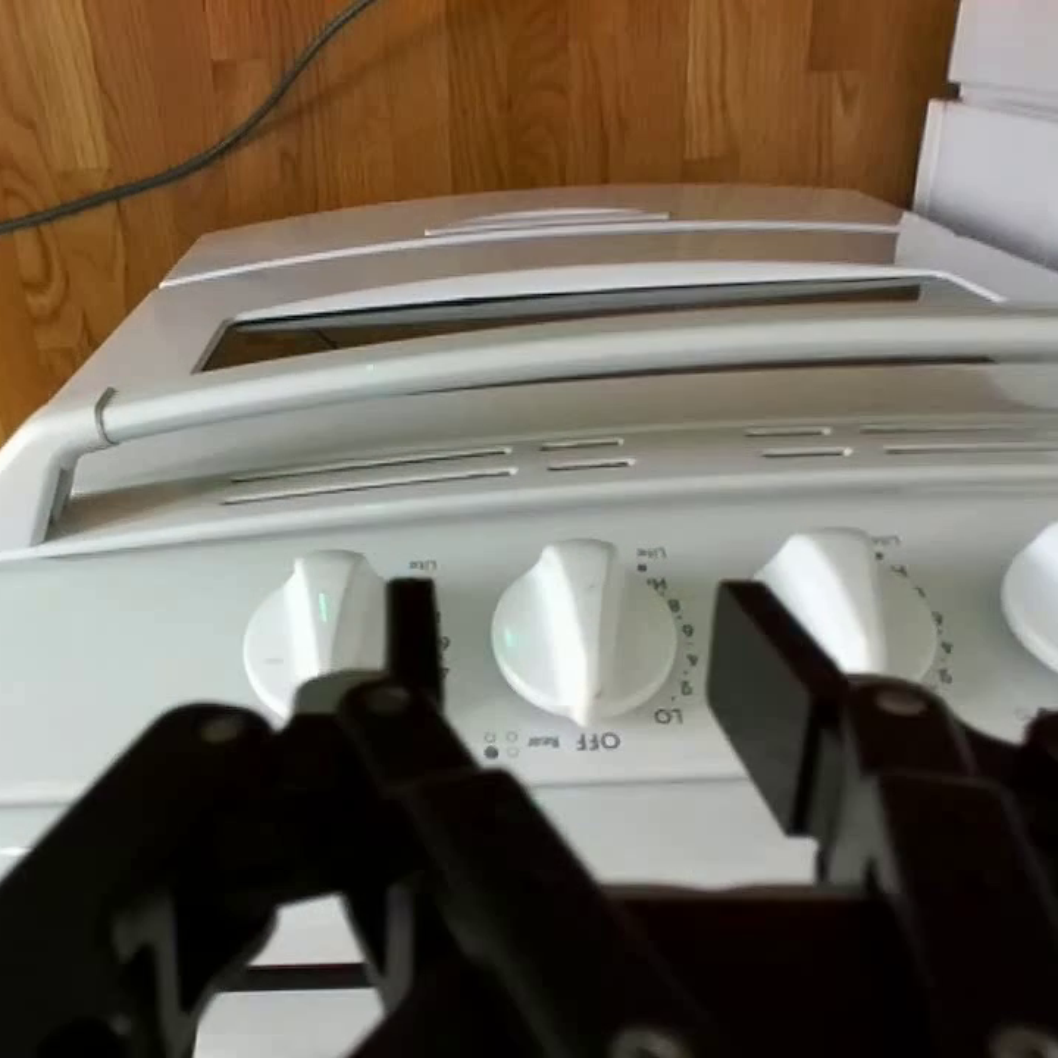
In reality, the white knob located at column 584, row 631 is 5 centimeters wide.
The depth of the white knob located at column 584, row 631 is 29 centimeters.
